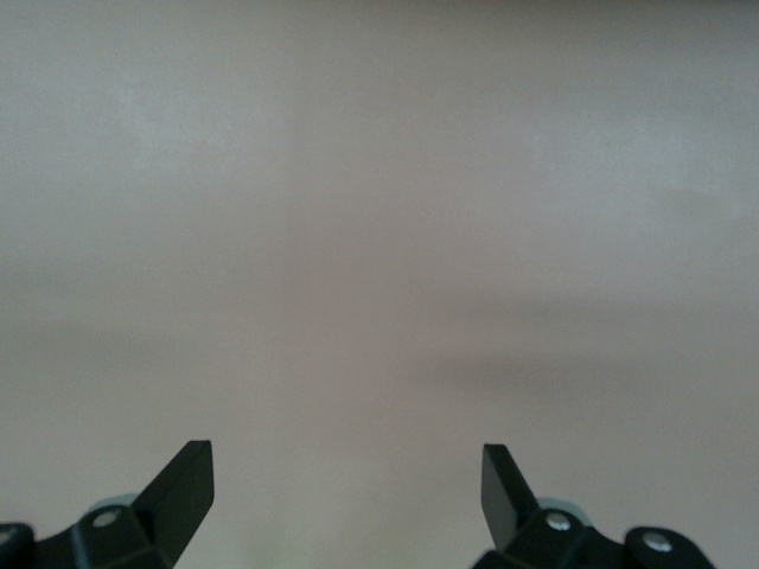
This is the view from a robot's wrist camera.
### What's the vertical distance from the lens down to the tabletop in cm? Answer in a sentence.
The camera is at 56.6 cm.

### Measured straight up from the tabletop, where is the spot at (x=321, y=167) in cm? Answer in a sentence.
Its height is 0.0 cm.

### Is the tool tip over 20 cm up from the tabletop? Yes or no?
Yes.

